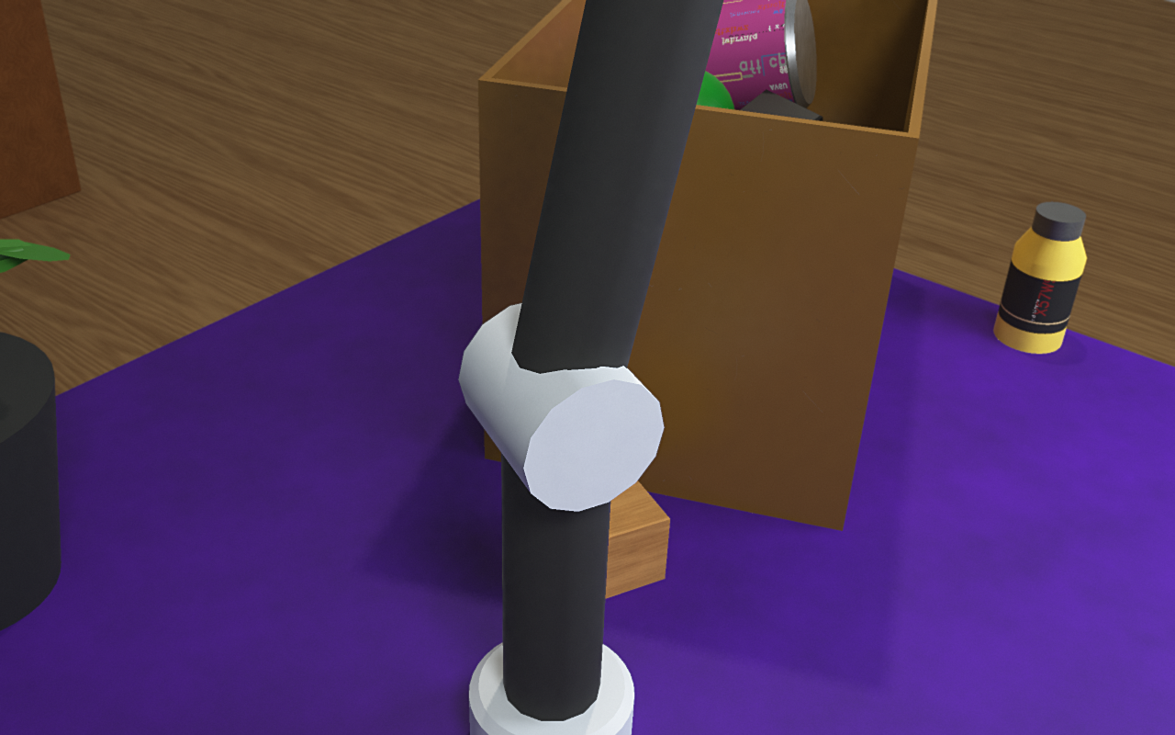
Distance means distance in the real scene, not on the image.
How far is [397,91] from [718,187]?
10.488 ft

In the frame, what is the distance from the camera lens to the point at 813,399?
1.962 ft

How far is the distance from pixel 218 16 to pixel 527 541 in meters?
4.106

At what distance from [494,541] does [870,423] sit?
24.5cm

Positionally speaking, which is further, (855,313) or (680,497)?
(680,497)

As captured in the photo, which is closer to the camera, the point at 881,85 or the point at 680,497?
the point at 680,497

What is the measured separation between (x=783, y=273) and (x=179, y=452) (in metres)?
0.350

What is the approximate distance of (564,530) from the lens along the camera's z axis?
42.5cm

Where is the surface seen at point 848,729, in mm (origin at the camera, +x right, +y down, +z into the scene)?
(114, 158, 525)

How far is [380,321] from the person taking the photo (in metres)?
0.798

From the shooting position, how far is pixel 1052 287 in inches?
30.07

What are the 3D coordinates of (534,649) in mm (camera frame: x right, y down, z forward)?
(-20, 107, 459)

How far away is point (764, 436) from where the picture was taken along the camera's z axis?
0.618 metres

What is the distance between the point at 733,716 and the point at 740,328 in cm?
18.2

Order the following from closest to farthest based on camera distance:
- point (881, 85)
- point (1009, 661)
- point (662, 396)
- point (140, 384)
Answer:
1. point (1009, 661)
2. point (662, 396)
3. point (140, 384)
4. point (881, 85)

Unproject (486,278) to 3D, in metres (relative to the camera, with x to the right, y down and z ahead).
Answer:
(-0.051, -0.045, 0.614)

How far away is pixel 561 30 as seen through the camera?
0.658 m

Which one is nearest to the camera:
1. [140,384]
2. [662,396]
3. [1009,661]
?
[1009,661]

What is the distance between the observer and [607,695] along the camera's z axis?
0.492m

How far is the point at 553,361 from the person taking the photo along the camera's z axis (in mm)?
391

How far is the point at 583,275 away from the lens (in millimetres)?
376

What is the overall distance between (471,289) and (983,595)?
40.2 cm

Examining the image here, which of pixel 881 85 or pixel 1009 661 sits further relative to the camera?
pixel 881 85
